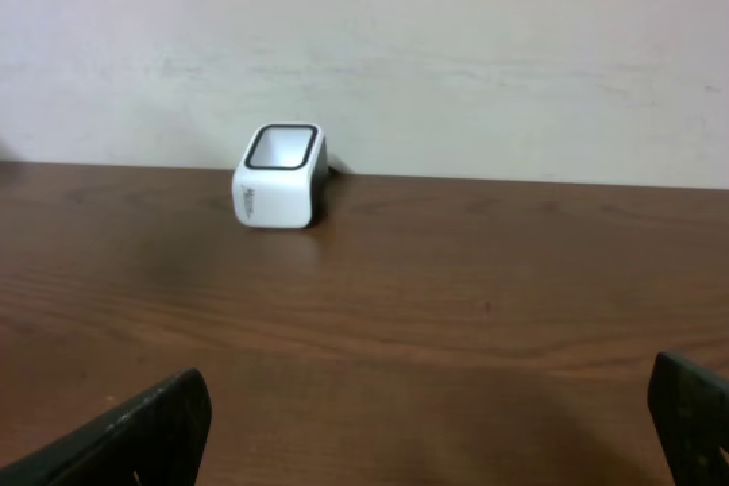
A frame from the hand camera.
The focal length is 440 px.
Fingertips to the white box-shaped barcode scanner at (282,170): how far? 41.1 cm
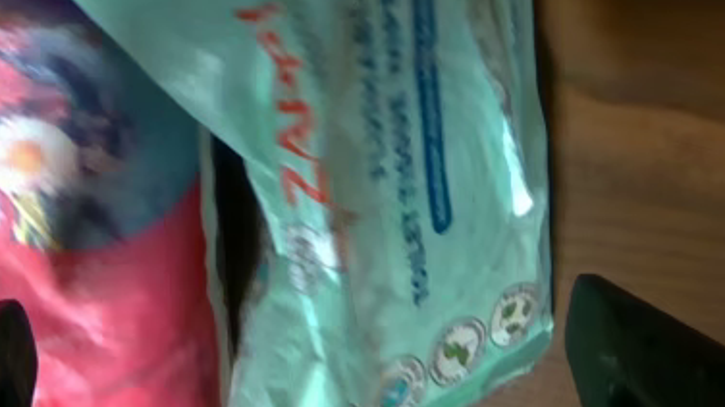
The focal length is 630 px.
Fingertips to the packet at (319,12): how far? 5.0 cm
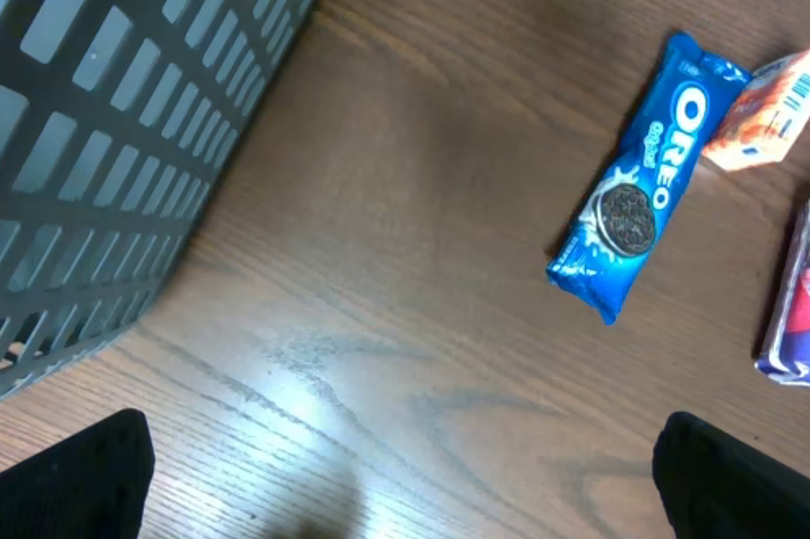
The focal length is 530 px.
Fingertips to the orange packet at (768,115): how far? 34.3 cm
